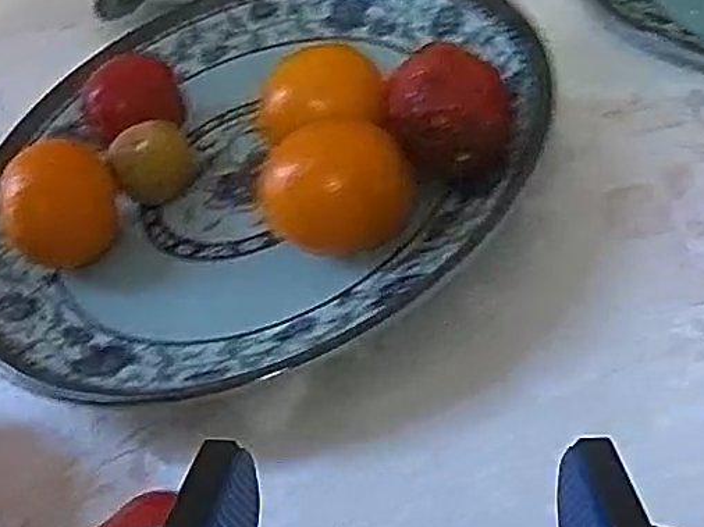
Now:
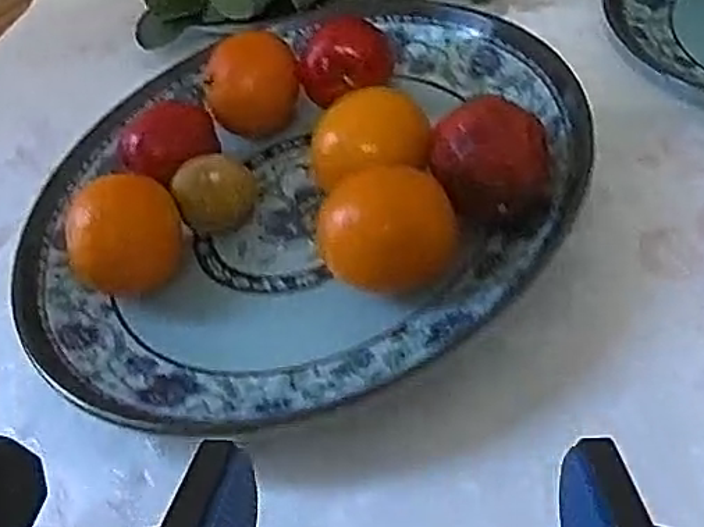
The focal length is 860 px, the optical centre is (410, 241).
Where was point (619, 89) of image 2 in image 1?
[586, 44]
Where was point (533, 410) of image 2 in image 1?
[488, 377]
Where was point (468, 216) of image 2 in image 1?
[422, 174]
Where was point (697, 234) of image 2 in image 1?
[668, 190]
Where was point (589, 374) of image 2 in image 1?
[549, 339]
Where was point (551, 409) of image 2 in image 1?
[508, 376]
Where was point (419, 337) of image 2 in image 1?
[366, 300]
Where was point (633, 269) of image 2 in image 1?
[599, 227]
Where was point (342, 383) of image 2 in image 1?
[283, 349]
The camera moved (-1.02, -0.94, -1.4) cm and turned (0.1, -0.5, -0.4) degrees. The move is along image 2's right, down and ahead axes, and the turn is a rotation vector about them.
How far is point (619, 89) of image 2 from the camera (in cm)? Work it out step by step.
In image 1: (586, 44)
Lens distortion: too large to triangulate
Estimated depth ≈ 26.2 cm
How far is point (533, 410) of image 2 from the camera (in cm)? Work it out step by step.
In image 1: (488, 377)
Lens distortion: small
With the camera's turn undone = (488, 377) rotated by (-0.1, 0.5, 0.4) degrees = (495, 379)
Parallax in x = 495 - 533 = -38 px
Pixels from centre = 495 - 410 = 85 px
Depth = (focal length · move right - pixels from centre · move ahead) / parallax = (860 · (-1.02) - 85 · (-1.4)) / (-38) = (-877.2 - (-119)) / (-38) = -758.2 / (-38) = 20.0 cm
